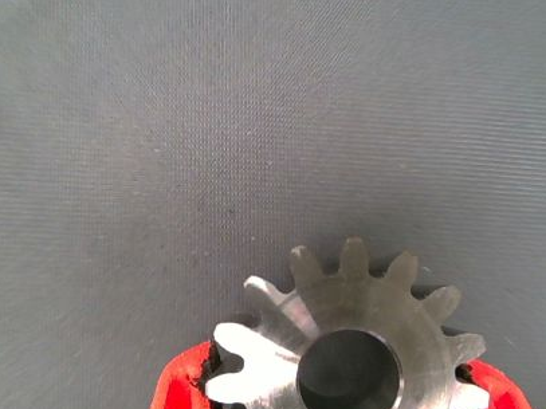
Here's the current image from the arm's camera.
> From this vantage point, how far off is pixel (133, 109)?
121 millimetres
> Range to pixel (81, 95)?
121 millimetres
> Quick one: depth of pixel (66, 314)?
113 millimetres
